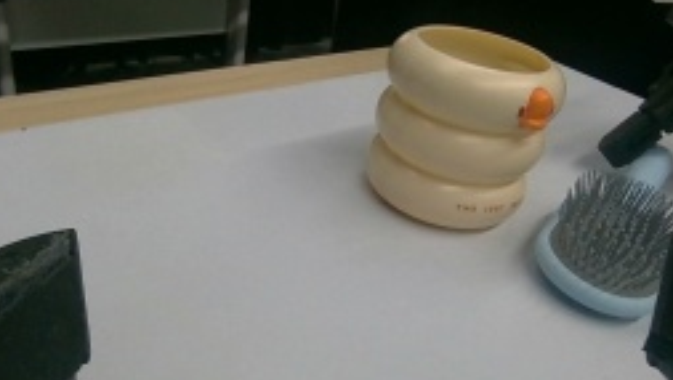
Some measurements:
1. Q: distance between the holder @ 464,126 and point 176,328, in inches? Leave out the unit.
7.1
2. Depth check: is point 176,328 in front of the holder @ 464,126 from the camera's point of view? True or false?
True
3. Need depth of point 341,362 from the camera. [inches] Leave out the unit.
9.7
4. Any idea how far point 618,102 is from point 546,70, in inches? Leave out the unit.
14.6
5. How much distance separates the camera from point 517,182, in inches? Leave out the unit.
13.8
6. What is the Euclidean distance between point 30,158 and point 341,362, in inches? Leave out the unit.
8.8
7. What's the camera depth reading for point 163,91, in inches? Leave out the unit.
19.6
